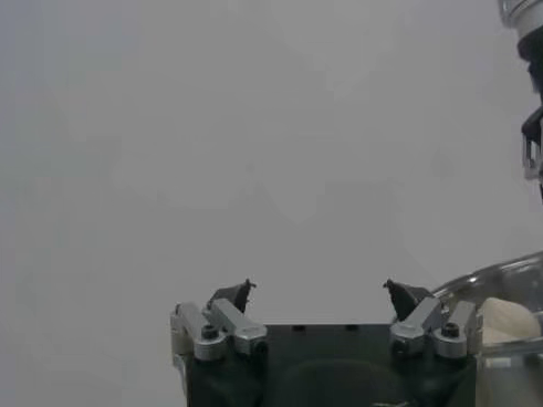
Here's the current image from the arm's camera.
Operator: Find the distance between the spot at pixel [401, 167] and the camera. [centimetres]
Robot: Maybe 67.5cm.
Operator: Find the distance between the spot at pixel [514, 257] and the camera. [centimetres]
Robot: Maybe 64.9cm.
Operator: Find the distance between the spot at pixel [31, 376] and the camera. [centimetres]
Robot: Maybe 65.3cm.
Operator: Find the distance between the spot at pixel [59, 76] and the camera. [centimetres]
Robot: Maybe 69.7cm.
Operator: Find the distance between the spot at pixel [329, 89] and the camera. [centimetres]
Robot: Maybe 69.5cm.
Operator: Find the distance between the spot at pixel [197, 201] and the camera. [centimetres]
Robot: Maybe 67.5cm.
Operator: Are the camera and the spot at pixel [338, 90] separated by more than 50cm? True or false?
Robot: true
